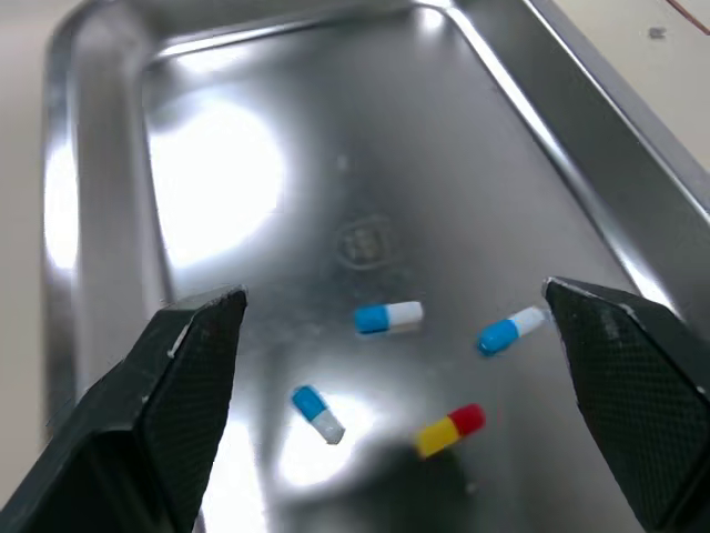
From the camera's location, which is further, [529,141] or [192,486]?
[529,141]

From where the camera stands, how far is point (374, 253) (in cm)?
15.3

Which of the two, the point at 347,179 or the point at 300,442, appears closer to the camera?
the point at 300,442

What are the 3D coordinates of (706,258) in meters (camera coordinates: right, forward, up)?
(0.111, 0.135, 0.003)

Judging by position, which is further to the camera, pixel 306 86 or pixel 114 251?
pixel 306 86

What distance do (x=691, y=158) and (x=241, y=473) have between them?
6.90 inches

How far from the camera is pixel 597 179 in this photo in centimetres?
16.3

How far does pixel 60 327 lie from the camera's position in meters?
0.12

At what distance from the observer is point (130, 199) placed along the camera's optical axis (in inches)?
6.13

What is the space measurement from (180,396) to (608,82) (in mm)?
181

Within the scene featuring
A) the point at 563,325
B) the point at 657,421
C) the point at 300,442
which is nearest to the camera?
the point at 657,421

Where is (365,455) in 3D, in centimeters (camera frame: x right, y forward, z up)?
(0.3, 12.2, -5.3)

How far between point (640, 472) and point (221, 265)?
0.418 feet

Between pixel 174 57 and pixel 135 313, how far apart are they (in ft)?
0.43

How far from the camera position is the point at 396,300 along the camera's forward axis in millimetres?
145

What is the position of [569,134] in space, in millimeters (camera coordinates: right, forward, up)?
(86, 172, 53)

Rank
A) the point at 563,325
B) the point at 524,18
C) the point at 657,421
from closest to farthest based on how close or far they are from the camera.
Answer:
1. the point at 657,421
2. the point at 563,325
3. the point at 524,18

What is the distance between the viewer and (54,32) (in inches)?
6.65

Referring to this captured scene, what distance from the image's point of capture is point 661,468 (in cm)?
6.3

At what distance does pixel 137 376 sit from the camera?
6.1 cm

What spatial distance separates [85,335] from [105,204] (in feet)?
0.17

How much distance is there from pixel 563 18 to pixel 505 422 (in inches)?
6.53

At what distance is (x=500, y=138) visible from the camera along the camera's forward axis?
0.18 meters
